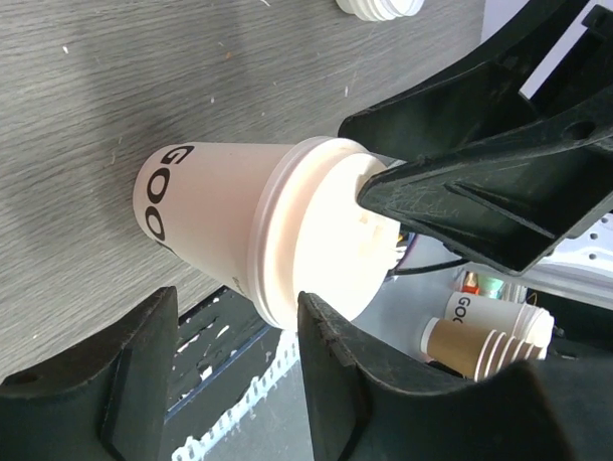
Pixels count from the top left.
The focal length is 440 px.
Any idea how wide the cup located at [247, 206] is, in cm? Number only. 7.8
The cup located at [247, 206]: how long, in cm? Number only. 12.5
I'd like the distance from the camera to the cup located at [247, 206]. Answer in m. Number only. 0.174
